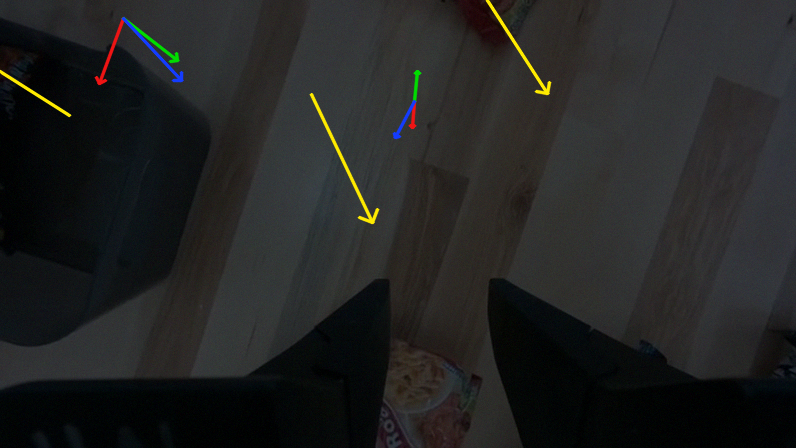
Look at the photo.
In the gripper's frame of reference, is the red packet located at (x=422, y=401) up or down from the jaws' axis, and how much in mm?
111 mm down

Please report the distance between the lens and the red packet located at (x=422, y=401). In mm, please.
223 mm

